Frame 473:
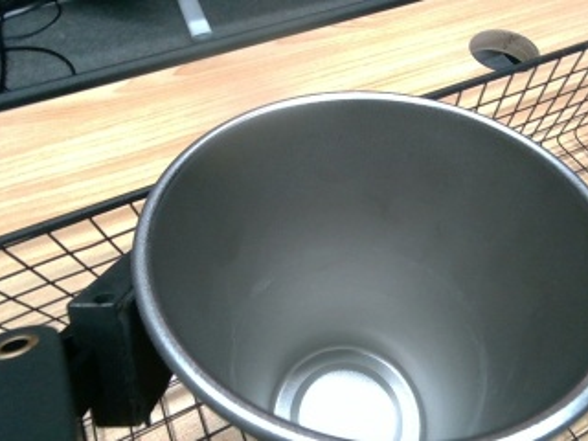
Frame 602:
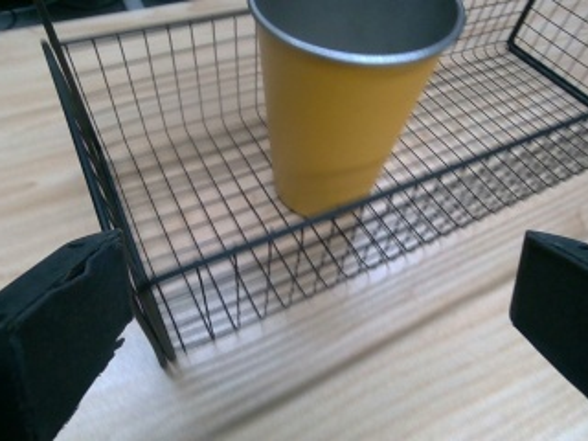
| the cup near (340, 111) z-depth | 156 mm |
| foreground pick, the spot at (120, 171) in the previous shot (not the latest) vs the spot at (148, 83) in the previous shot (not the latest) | The spot at (120, 171) in the previous shot (not the latest) |
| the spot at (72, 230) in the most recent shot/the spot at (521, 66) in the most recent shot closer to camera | The spot at (72, 230) in the most recent shot |
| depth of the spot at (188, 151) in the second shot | 255 mm |
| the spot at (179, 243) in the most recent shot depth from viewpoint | 214 mm |
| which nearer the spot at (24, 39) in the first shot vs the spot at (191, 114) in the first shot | The spot at (191, 114) in the first shot |
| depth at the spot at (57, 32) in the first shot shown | 1396 mm |
